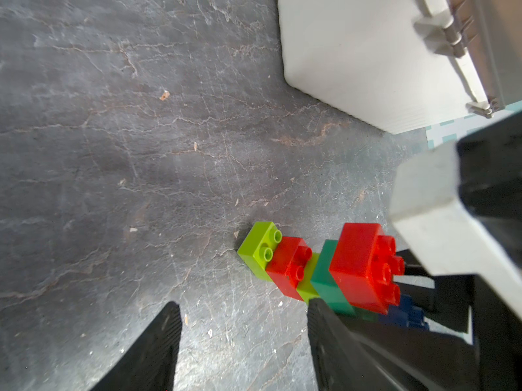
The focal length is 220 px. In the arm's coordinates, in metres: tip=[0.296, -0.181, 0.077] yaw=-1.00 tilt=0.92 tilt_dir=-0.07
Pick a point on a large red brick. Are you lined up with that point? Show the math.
Large red brick: at (361, 264)
Going straight down, the gripper lands at: (181, 289)
Error right in the picture ≈ 0.052 m
Error up in the picture ≈ 0.018 m
Picture right, in the arm's axes = (cos(yaw), sin(yaw)) = (cos(-1.00), sin(-1.00)) = (0.540, -0.841)
Picture up, in the arm's axes = (-sin(yaw), cos(yaw)) = (0.841, 0.540)
Move = error right · picture right + error up · picture up = 0.052 · (0.540, -0.841) + 0.018 · (0.841, 0.540) = (0.043, -0.034) m
Target = tip + move = (0.296, -0.181) + (0.043, -0.034) = (0.339, -0.215) m
Length of the move = √(0.043² + (-0.034)²) = 0.055 m
Lined up (within 0.02 m)? 0.055 ≥ 0.02, so no
